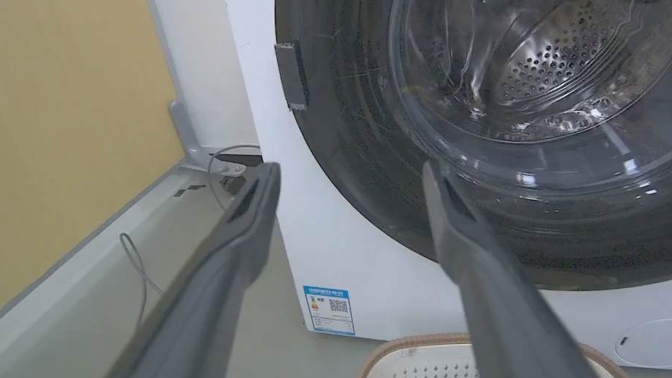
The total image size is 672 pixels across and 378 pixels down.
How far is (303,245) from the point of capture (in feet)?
1.659

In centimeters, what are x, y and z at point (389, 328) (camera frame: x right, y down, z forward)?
(8.0, 21.2, 57.0)

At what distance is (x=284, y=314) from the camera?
0.711m

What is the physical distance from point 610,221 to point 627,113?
4.30 inches

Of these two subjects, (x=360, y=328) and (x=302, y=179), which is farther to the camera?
(x=360, y=328)

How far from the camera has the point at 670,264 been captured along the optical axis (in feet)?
1.079

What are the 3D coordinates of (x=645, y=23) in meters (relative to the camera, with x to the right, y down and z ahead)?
(0.276, -0.147, 0.285)

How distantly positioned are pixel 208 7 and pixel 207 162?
45.2 cm

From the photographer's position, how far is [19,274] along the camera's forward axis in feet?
2.381

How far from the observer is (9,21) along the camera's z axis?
0.624m

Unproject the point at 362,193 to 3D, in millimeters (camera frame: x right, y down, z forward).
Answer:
(27, 4, 390)

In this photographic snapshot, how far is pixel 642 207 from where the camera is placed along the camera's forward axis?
32.2 cm

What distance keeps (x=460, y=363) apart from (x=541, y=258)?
17.8 cm

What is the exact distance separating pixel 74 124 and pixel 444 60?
792mm

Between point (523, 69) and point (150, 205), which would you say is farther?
point (150, 205)

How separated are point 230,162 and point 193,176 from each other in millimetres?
135

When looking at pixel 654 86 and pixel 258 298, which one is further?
pixel 258 298

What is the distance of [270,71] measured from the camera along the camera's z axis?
1.182ft

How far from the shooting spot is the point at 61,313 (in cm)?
79.6

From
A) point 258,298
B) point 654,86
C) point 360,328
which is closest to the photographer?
point 654,86

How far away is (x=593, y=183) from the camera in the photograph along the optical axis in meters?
0.355

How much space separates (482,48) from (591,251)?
0.233 m

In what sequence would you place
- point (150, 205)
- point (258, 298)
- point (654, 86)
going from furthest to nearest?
point (150, 205) → point (258, 298) → point (654, 86)
